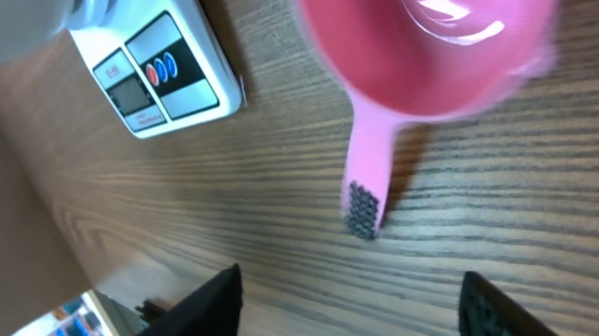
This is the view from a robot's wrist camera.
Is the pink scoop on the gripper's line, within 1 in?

no

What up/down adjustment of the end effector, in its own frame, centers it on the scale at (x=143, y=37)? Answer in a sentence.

In the eye-in-hand camera, the up/down gap between the gripper's aim and the scale is 1.5 in up.

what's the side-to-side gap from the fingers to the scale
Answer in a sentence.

The side offset from the fingertips to the scale works out to 4.8 in left.

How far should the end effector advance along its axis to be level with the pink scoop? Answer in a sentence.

Along the tool axis, the pink scoop sits beyond the tool tip by 2.4 in.

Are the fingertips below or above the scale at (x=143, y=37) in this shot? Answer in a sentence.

The fingertips appear below the scale at (x=143, y=37) in the shot.

